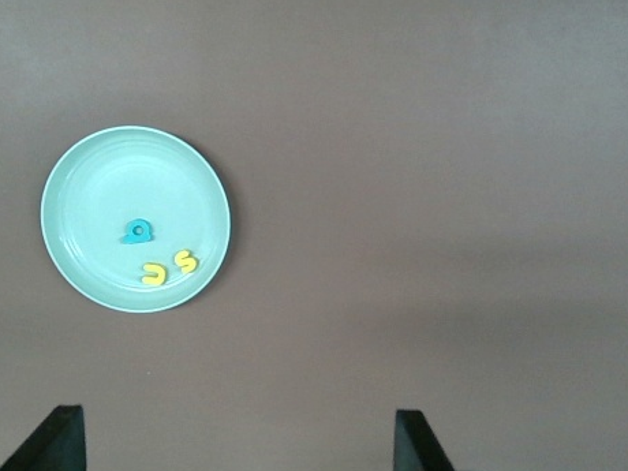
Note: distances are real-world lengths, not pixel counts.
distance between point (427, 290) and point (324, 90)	9.8 in
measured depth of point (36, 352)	23.2 in
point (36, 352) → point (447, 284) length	18.8 in
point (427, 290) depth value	23.8 in
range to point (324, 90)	21.7 in
